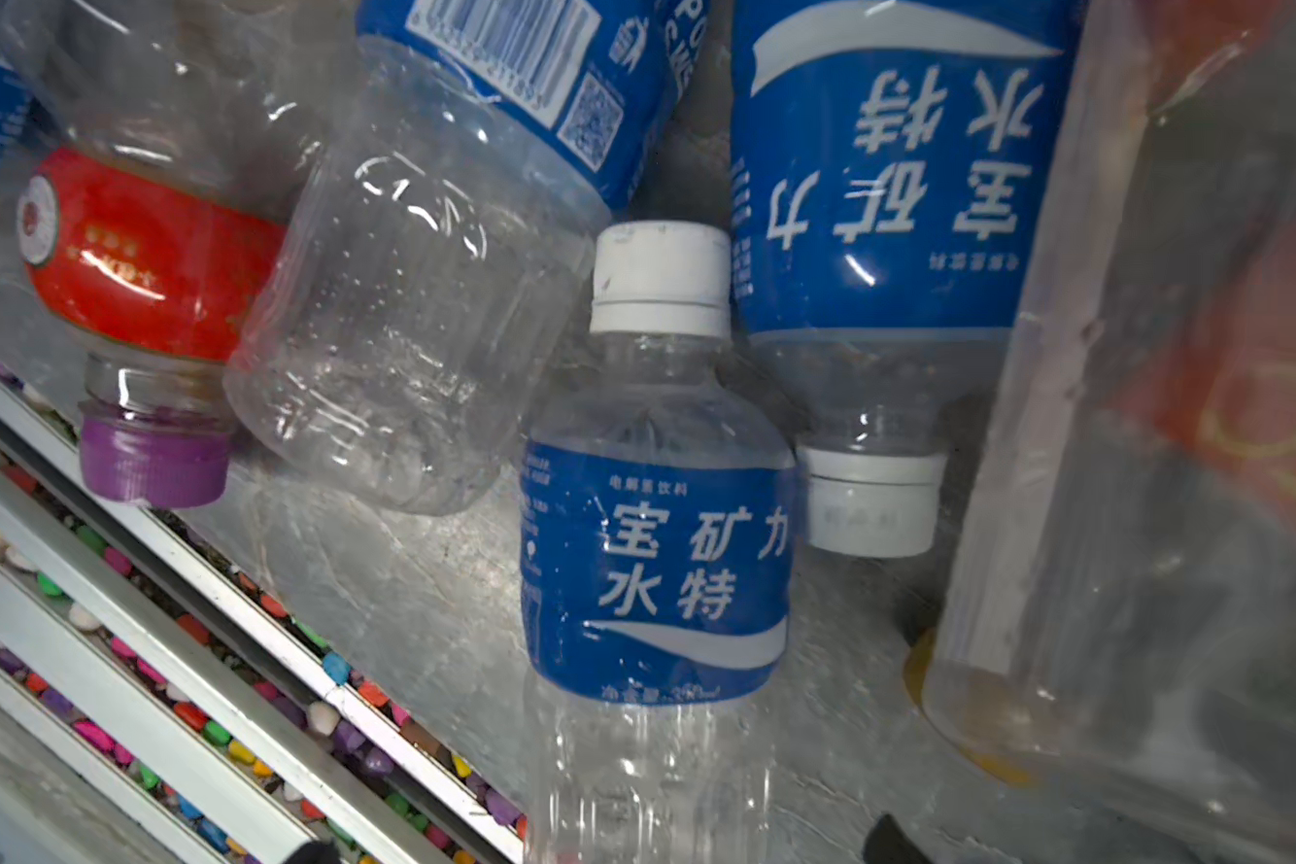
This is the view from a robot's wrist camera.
In a top-to-bottom list of what's in the photo, would the blue-labelled bottle at pixel x=901, y=66 be placed ahead of the purple cap at pixel x=162, y=466? Format: JSON

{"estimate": "yes"}

Which vertical line of a 3x3 composition grid lies farther from the purple cap at pixel x=162, y=466: right or left? Format: JSON

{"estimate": "right"}

Suppose the purple cap at pixel x=162, y=466 gets packed so it sits right over the blue-labelled bottle at pixel x=901, y=66. In the photo, does the purple cap at pixel x=162, y=466 move right or left? Format: JSON

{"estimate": "right"}

Pushing the blue-labelled bottle at pixel x=901, y=66 from its left side in the image, would it travel toward the edge or the middle of the photo? Format: JSON

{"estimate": "the edge"}

